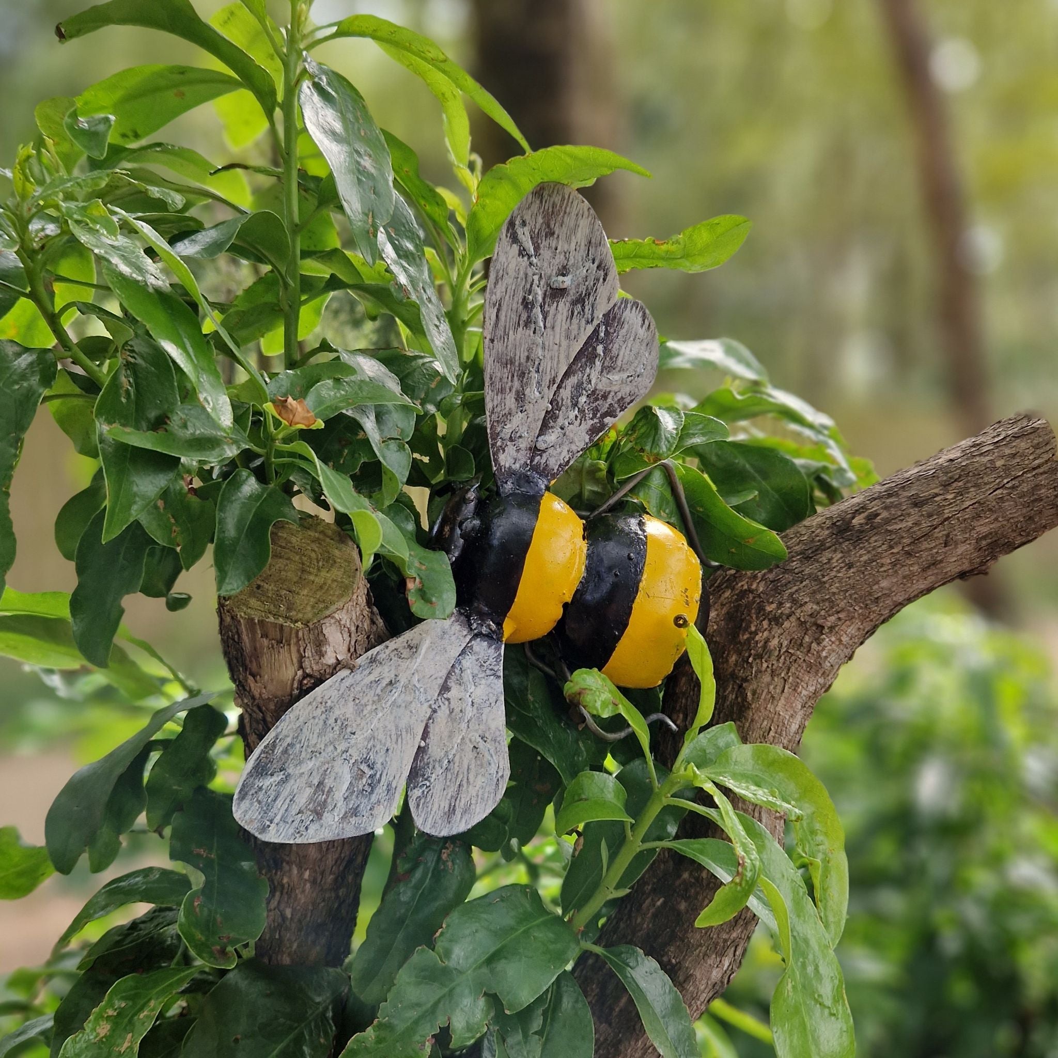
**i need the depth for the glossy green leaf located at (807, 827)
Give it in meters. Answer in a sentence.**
Seen from the camera, the glossy green leaf located at (807, 827) lies at a depth of 0.638 m.

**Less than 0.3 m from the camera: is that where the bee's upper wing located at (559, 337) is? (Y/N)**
N.

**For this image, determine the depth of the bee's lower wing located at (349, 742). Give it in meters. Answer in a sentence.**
Judging by eye, the bee's lower wing located at (349, 742) is 0.597 m from the camera.

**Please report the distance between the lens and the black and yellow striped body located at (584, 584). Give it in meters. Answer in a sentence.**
From where the picture was taken, the black and yellow striped body located at (584, 584) is about 0.651 m away.

